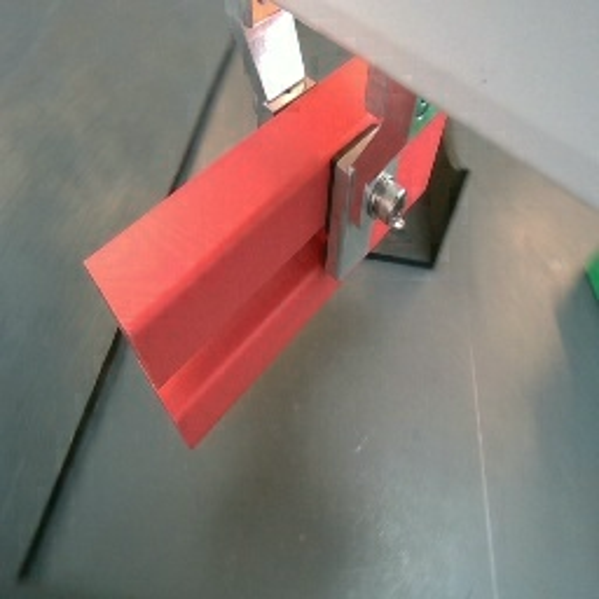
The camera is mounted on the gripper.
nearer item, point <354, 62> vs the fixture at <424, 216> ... Point <354, 62>.
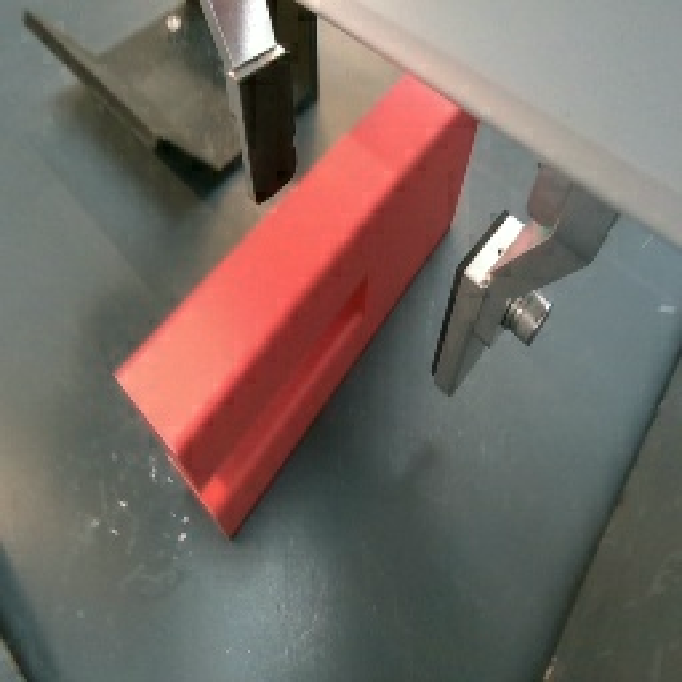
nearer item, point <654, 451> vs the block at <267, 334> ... The block at <267, 334>.
